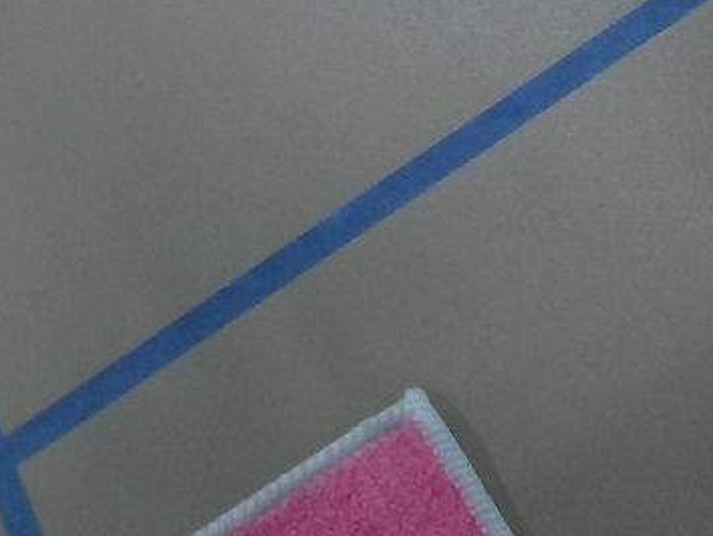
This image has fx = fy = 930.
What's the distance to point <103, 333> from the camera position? The depth is 289 mm.
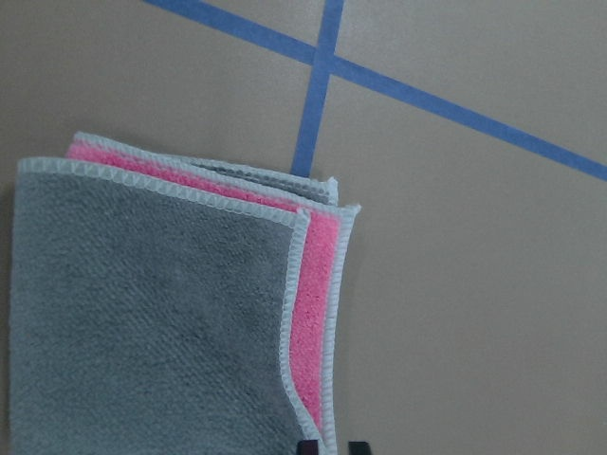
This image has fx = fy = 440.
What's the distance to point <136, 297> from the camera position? The depth is 175 mm.
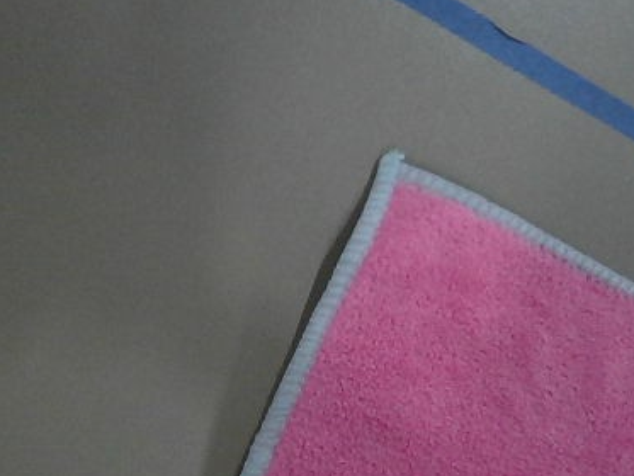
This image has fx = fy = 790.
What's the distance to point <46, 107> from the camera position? The depth is 216 mm.
